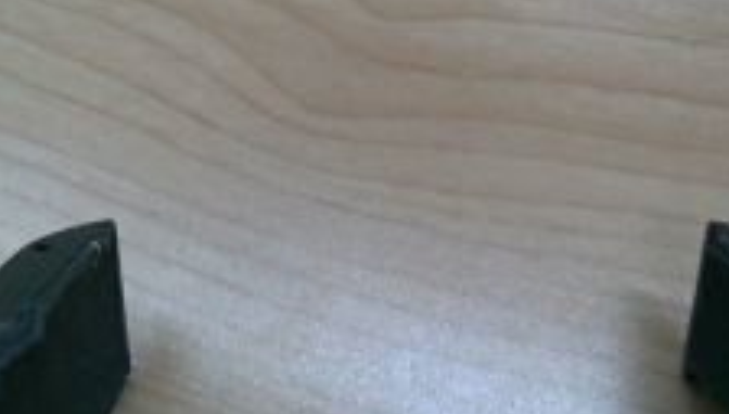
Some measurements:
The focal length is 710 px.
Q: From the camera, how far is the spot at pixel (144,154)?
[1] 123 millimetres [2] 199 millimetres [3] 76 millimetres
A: [1]
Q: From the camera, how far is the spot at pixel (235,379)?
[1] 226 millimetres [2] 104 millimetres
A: [2]
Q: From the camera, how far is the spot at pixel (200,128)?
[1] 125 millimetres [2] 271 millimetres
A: [1]
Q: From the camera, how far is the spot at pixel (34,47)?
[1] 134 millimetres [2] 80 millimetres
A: [1]
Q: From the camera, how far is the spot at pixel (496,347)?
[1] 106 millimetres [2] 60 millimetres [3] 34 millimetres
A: [1]
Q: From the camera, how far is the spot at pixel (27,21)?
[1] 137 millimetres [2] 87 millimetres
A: [1]
